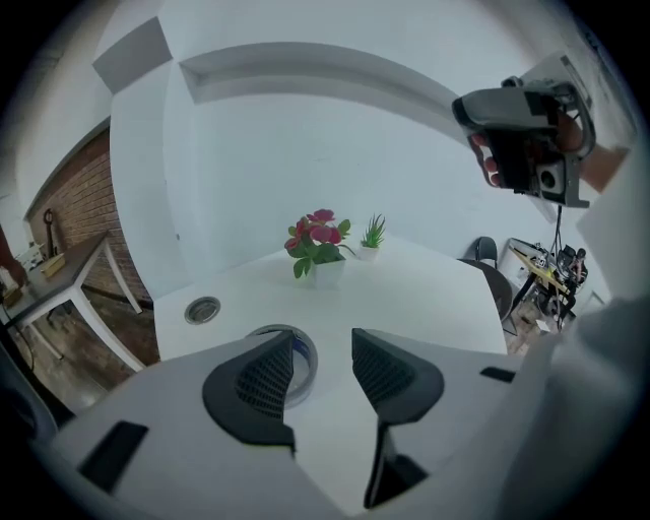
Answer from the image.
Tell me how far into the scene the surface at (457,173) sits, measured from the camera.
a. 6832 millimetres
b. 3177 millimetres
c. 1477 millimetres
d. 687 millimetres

d. 687 millimetres

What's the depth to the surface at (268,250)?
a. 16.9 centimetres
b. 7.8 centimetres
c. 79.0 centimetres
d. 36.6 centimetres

c. 79.0 centimetres

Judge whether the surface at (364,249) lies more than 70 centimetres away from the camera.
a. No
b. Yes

a. No

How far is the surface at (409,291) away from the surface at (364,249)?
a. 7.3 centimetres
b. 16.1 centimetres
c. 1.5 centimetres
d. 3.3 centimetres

b. 16.1 centimetres

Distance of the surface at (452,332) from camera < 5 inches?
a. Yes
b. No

b. No

